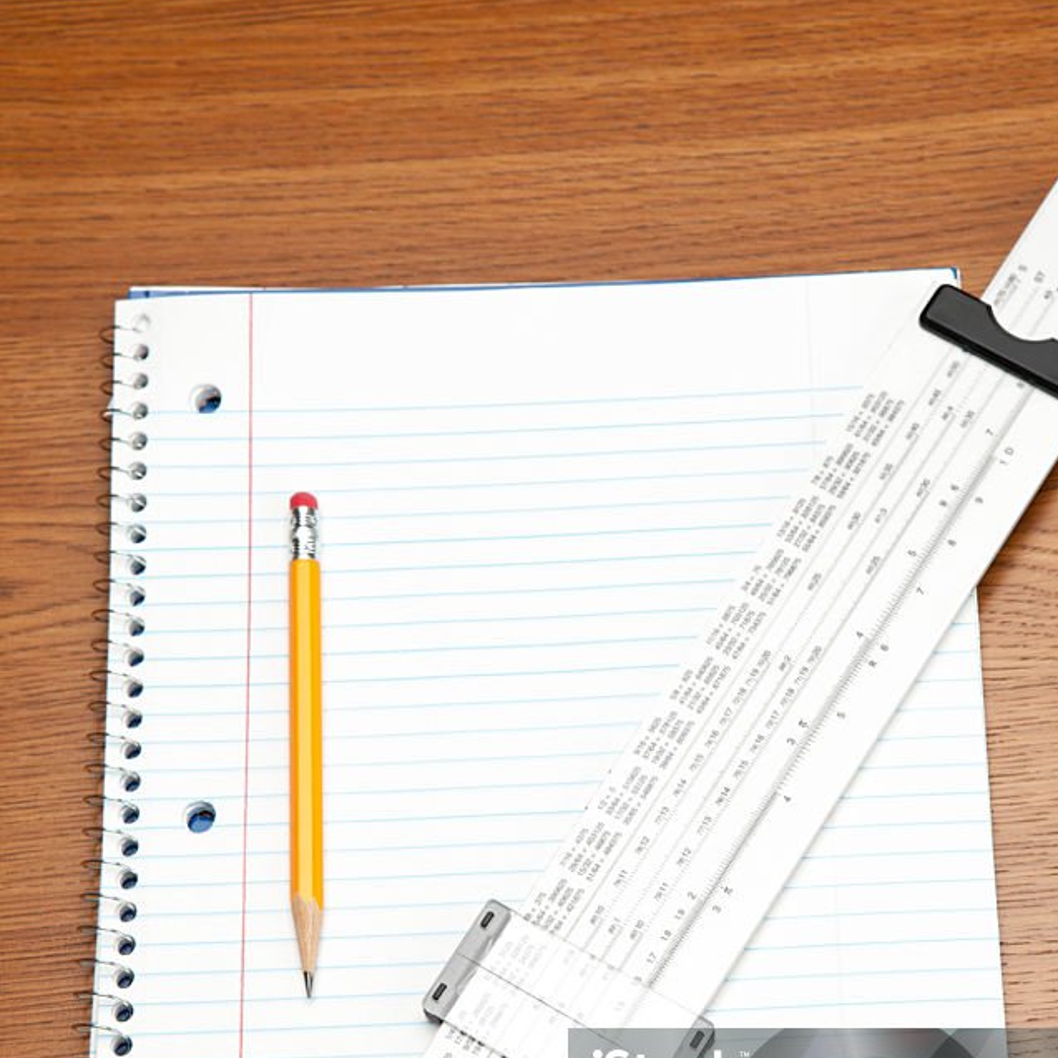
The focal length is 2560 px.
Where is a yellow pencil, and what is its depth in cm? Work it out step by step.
Pixel: (304, 729)
Edges: (301, 492), (308, 995)
Span in pixels = √((308 − 301)² + (995 − 492)²) = 503 px
Real span ≈ 12.5 cm
Distance = focal length × real span / span in pixels = 2560 × 12.5 / 503 = 63.6 cm
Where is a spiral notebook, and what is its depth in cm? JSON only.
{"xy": [464, 799], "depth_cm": 63.7}
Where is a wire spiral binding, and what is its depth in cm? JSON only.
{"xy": [117, 867], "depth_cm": 63.5}
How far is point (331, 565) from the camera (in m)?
0.656
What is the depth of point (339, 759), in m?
0.641
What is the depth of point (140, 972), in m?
0.626
